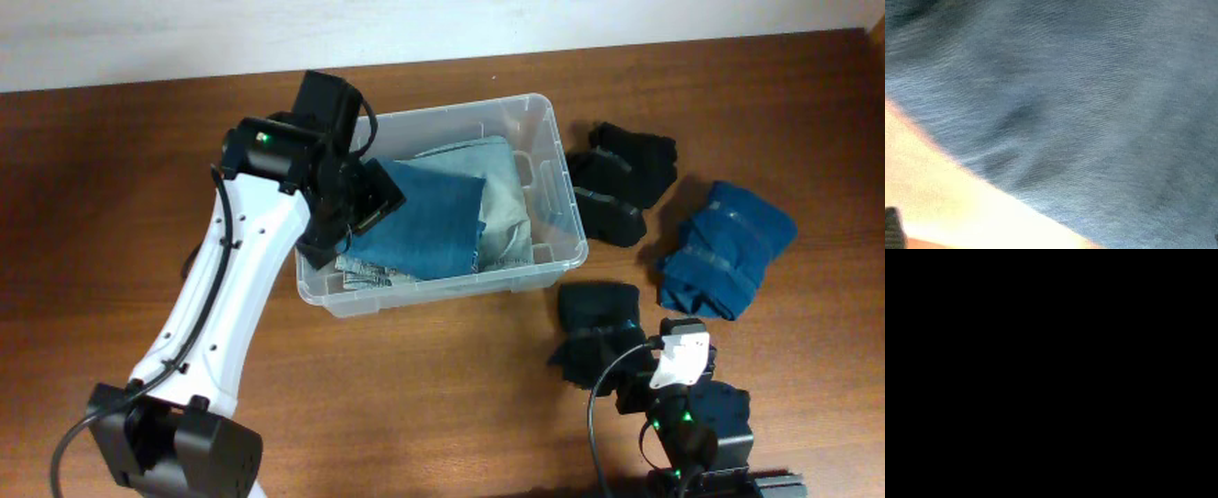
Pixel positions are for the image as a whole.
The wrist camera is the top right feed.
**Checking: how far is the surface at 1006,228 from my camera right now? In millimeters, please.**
about 341 mm

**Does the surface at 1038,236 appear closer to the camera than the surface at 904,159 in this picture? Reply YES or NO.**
NO

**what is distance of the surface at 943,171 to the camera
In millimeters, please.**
about 304 mm

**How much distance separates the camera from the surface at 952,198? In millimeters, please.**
about 317 mm

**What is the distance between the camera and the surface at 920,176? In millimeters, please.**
about 302 mm

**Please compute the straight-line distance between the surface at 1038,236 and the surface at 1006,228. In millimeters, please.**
about 33 mm

